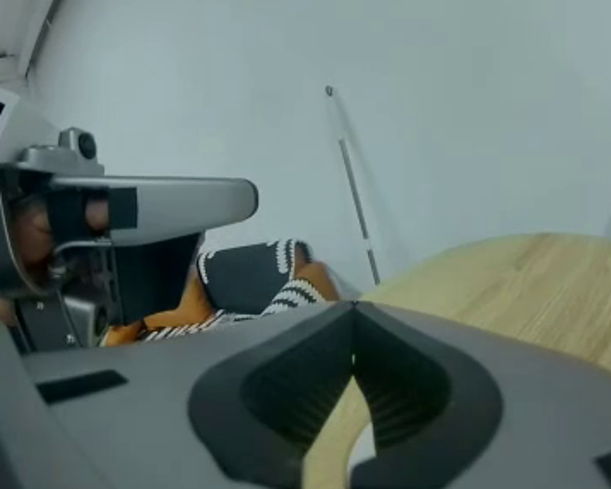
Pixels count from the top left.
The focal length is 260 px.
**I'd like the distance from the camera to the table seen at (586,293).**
Approximately 23.0 centimeters.

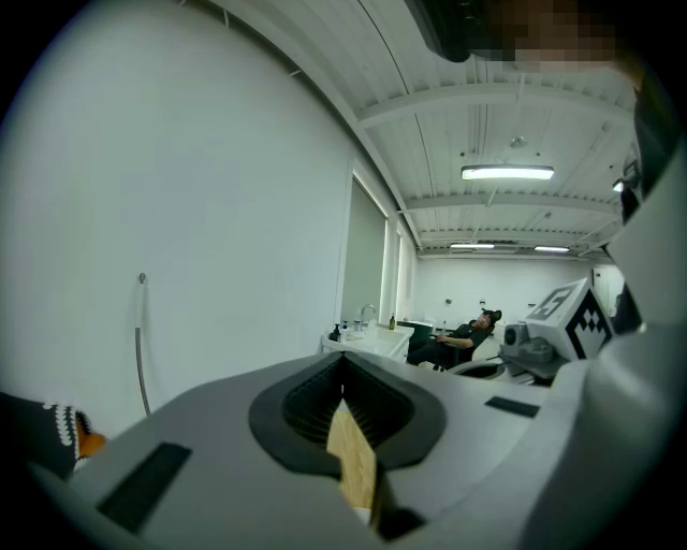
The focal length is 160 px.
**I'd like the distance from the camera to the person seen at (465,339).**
Approximately 140.8 centimeters.

